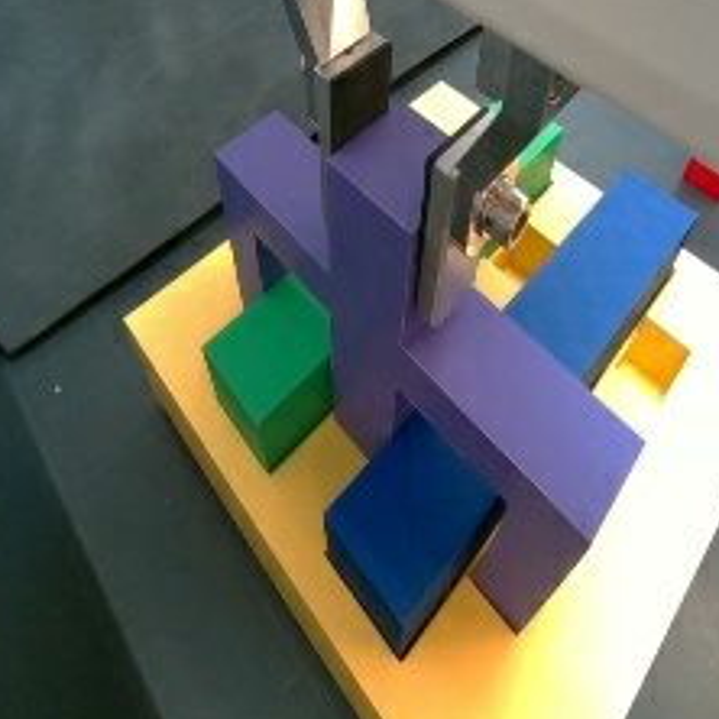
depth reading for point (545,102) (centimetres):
9.4
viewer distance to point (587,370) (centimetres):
19.1
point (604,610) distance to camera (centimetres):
17.6
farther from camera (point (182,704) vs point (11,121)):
point (11,121)
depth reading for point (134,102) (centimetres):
32.2
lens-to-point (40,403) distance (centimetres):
28.5
